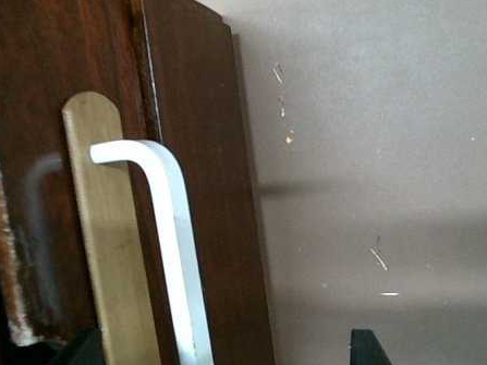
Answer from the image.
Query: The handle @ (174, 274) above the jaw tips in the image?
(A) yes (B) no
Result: A
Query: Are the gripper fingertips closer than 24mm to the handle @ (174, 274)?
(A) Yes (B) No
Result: B
